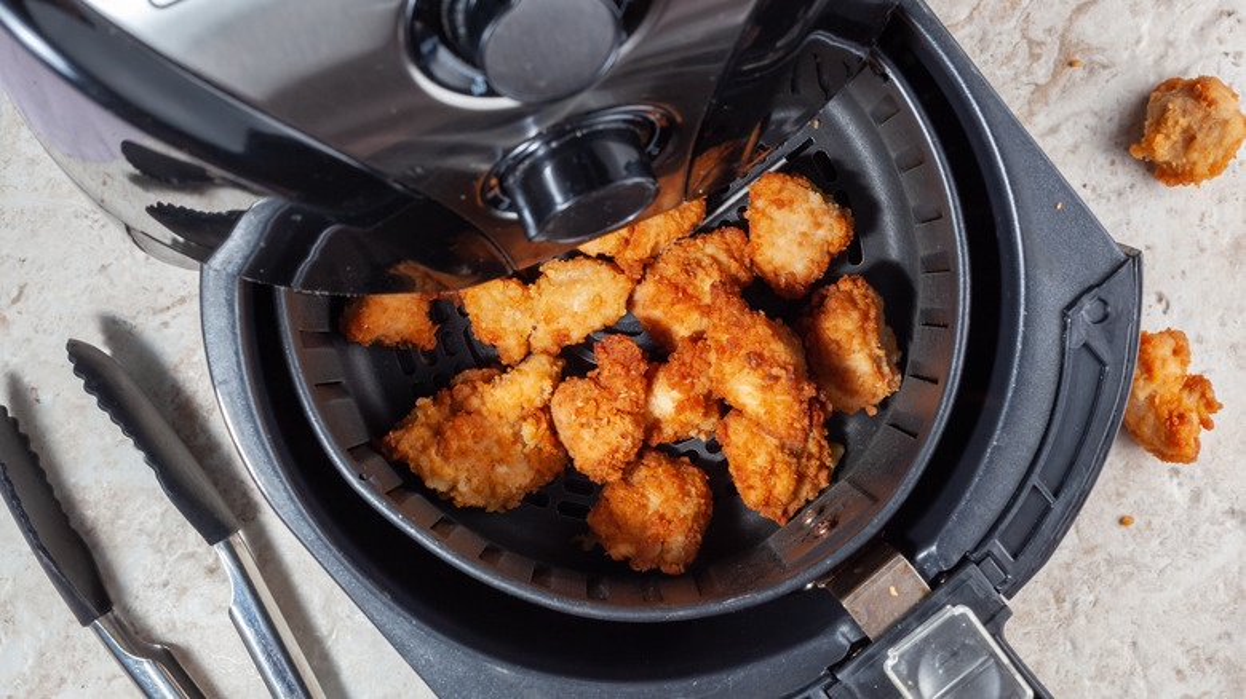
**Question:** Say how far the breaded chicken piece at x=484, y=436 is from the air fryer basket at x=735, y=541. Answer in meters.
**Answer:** Around 0.099 m.

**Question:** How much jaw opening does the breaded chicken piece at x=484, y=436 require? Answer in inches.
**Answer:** Around 1.8 in.

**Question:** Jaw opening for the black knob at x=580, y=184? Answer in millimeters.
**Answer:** Around 33 mm.

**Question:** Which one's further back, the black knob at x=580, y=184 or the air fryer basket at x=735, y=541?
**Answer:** The air fryer basket.

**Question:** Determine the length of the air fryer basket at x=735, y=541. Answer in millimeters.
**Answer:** Around 208 mm.

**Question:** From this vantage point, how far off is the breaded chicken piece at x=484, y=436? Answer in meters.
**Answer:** Around 0.406 m.

